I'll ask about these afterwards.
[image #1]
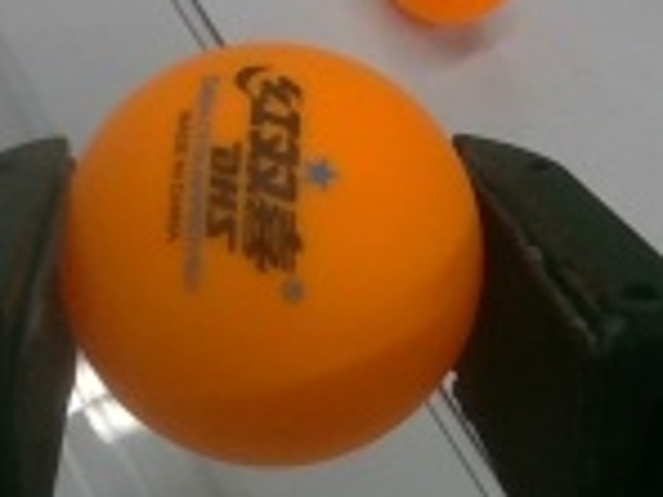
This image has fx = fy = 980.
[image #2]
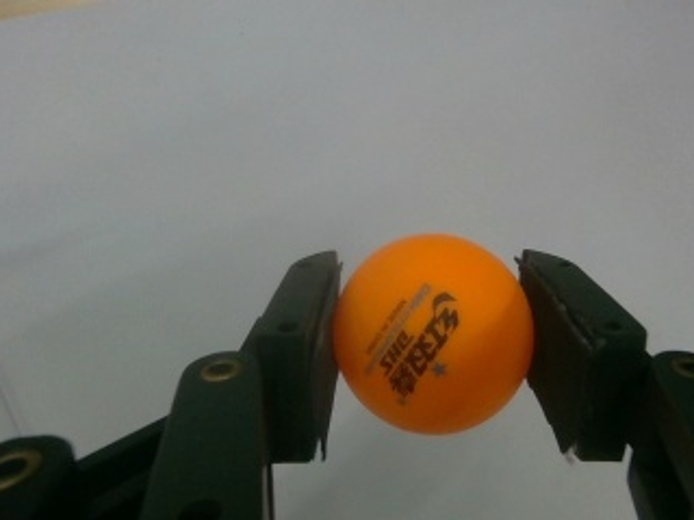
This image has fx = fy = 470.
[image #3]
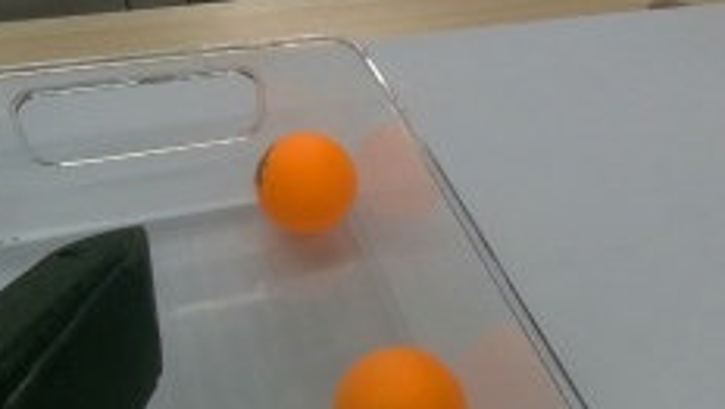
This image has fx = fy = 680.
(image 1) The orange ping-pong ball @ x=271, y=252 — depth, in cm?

6.7 cm, roughly.

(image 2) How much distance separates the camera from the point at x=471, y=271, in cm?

8.3 cm from the camera.

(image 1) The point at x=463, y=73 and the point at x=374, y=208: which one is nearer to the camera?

Closer: the point at x=374, y=208

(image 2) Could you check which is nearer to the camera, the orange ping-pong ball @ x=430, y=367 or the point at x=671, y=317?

the orange ping-pong ball @ x=430, y=367

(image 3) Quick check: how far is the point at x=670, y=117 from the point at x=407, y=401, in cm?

26.2 cm

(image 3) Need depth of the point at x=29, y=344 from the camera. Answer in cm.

It's about 6.7 cm away.

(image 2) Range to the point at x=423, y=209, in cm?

About 22.9 cm.

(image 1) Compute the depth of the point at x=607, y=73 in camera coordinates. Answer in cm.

Around 31.6 cm.

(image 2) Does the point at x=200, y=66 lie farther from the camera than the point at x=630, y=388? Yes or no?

yes

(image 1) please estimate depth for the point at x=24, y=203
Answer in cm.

That's 8.3 cm.

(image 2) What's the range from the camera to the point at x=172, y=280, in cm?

19.3 cm from the camera.

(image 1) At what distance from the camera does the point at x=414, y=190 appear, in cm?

7.4 cm or so.

